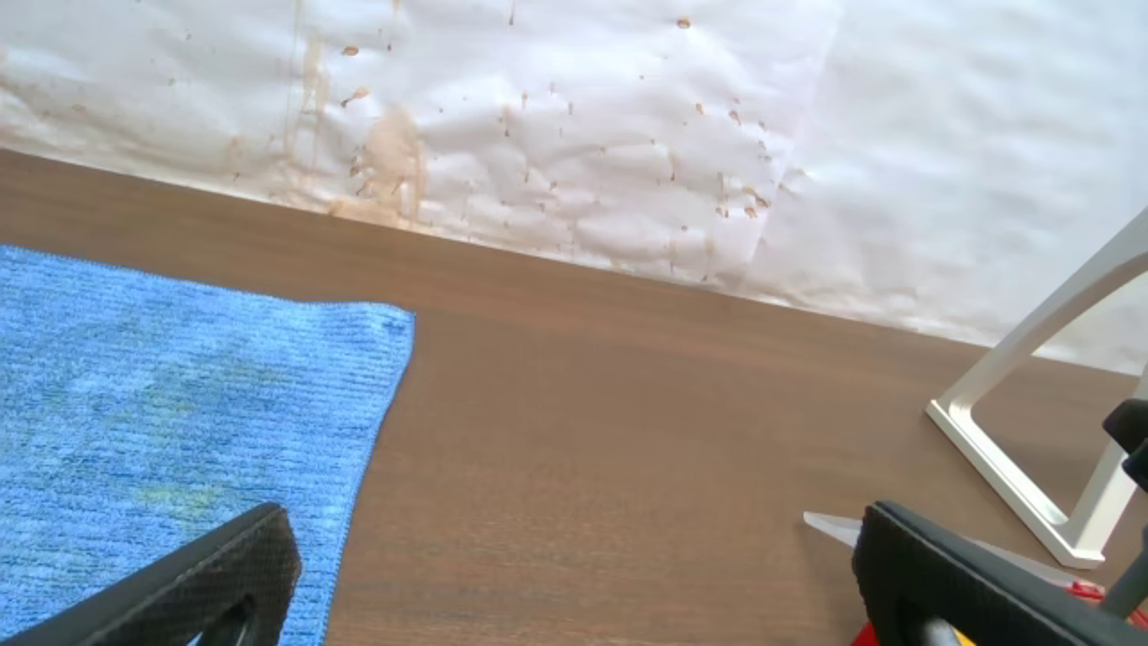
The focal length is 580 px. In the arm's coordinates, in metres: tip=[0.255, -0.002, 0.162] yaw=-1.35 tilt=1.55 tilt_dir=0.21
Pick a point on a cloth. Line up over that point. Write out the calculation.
Cloth: at (162, 431)
Spot straight below the gripper: below the image
Gap right in the image: about -0.190 m
Gap up in the image: about 0.165 m
Image right, in the arm's axes = (cos(yaw), sin(yaw)) = (cos(-1.35), sin(-1.35)) = (0.219, -0.976)
Image up, in the arm's axes = (-sin(yaw), cos(yaw)) = (0.976, 0.219)
Move = gap right * image right + gap up * image up = -0.190 * (0.219, -0.976) + 0.165 * (0.976, 0.219) = (0.119, 0.222) m
New position = tip + move = (0.255, -0.002) + (0.119, 0.222) = (0.374, 0.220) m
Length of the move = sqrt(0.119^2 + 0.222^2) = 0.252 m
Lined up already (within 0.02 m)? 0.252 >= 0.02, so no
